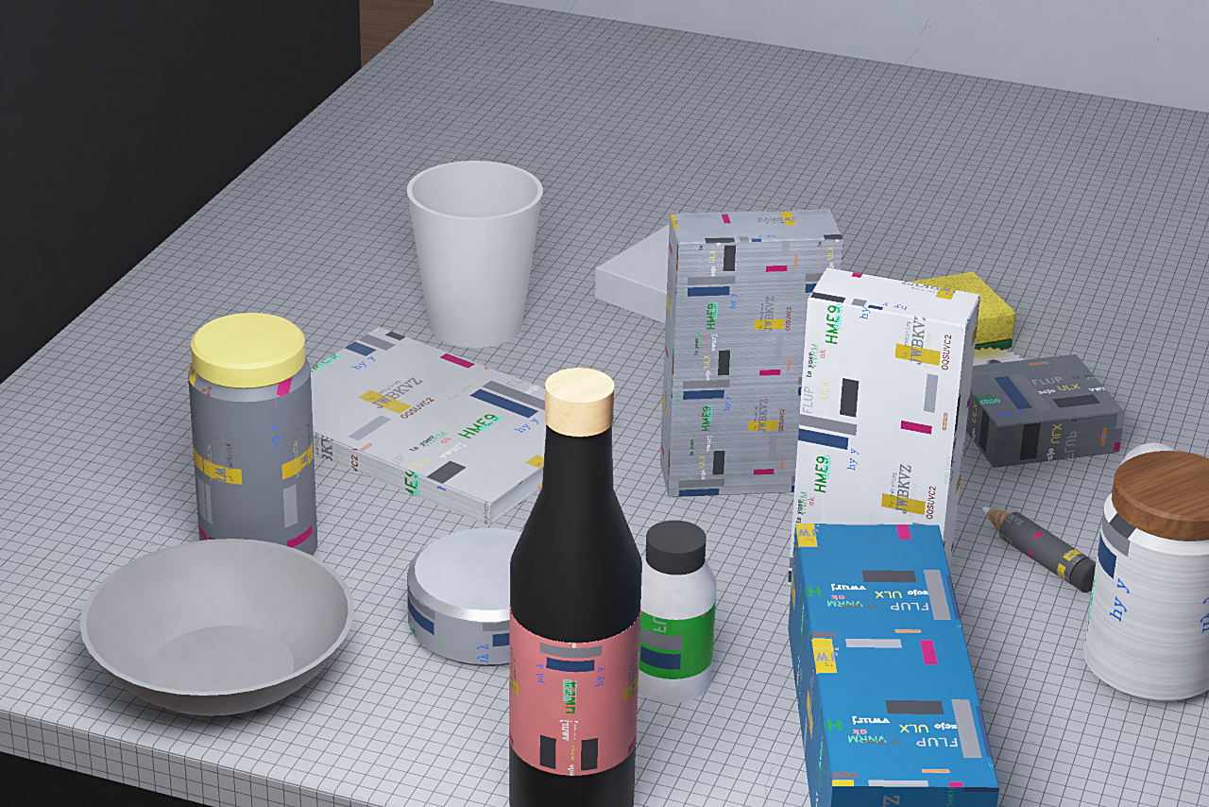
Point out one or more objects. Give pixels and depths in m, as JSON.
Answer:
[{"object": "jar", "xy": [253, 431], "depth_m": 1.334}]

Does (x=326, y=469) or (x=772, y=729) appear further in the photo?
(x=326, y=469)

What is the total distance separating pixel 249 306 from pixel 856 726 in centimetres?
62.6

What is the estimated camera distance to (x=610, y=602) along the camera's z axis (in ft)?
3.75

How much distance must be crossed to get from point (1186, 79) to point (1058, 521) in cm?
61.5

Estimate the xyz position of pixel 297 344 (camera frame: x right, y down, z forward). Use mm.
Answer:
(-160, -31, 1338)

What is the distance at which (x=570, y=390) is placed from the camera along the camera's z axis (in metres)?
1.11

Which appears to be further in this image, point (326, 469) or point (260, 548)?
point (326, 469)

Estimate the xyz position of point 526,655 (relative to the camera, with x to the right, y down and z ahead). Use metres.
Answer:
(-0.035, 0.114, 1.164)

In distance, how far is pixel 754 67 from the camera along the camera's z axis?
2.02 metres

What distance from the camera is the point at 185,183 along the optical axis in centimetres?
194.7

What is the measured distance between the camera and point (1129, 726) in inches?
50.95

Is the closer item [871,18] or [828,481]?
[828,481]

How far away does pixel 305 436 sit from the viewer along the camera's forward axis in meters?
1.36

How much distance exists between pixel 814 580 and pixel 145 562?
0.35 metres

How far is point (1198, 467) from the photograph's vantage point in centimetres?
129.3

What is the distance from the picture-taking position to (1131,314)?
1.68 metres

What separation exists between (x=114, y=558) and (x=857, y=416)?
1.355ft
